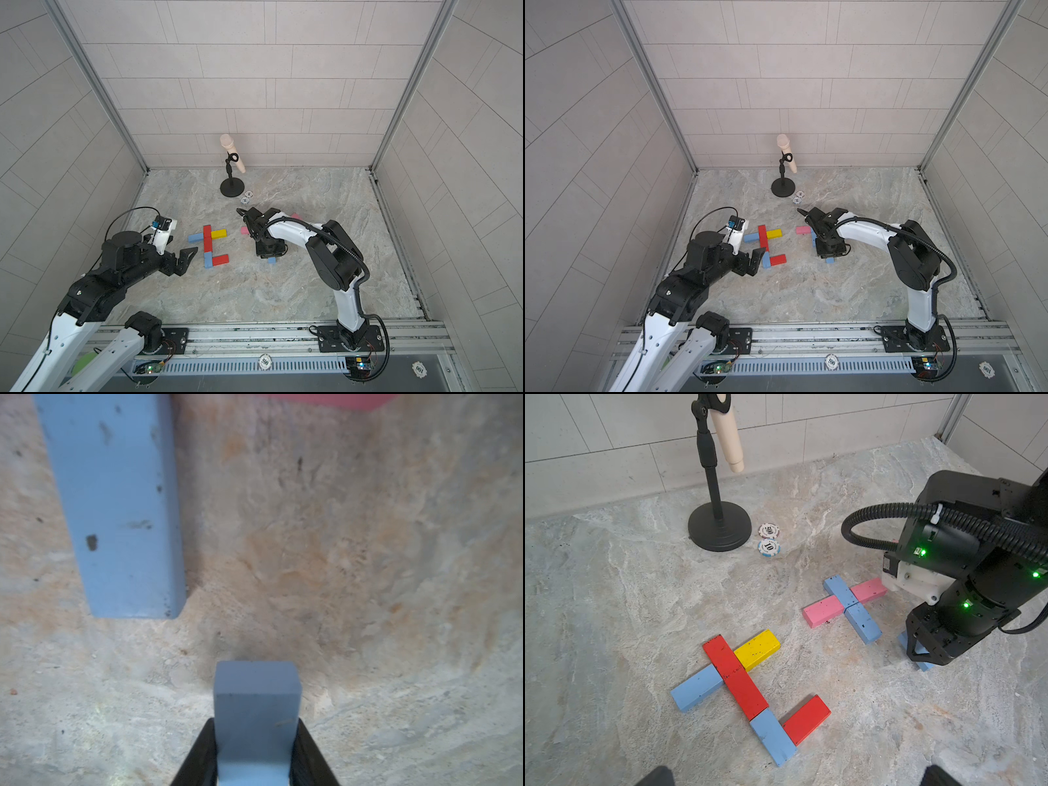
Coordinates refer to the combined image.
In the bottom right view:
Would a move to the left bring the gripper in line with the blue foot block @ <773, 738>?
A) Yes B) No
A)
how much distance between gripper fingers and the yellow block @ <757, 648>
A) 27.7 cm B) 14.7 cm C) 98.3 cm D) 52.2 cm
A)
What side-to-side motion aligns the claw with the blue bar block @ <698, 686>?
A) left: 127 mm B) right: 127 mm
A)
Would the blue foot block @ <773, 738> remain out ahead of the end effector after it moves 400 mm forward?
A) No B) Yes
A)
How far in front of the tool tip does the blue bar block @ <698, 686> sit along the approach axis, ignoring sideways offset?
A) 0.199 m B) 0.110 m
A)
